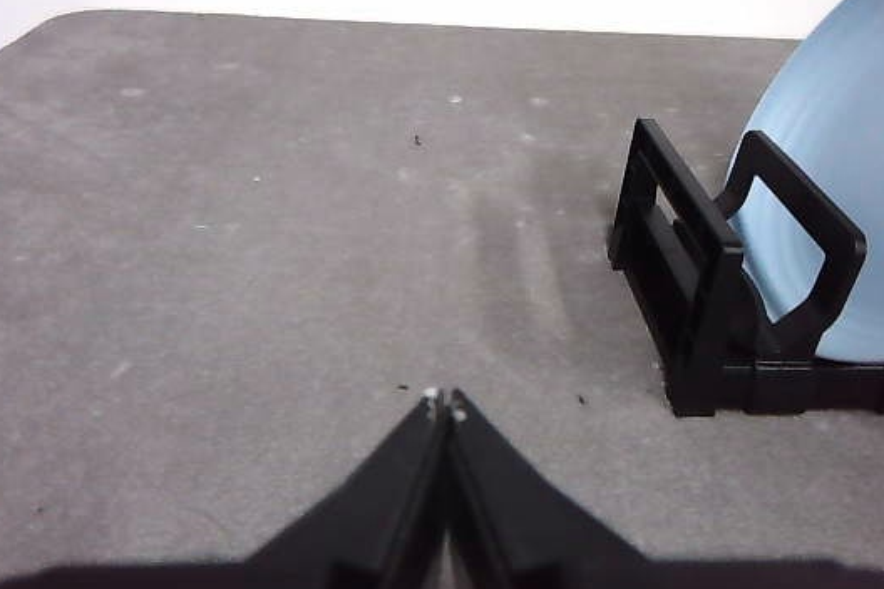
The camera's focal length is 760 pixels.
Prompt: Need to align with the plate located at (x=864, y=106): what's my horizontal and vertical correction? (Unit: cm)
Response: 19.9 cm right; 1.4 cm up

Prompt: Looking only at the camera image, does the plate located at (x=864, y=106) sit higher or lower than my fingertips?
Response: higher

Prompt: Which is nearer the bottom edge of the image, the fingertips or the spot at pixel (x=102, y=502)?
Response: the spot at pixel (x=102, y=502)

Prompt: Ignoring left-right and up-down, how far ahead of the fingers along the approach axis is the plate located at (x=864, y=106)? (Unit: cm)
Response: 25.0 cm

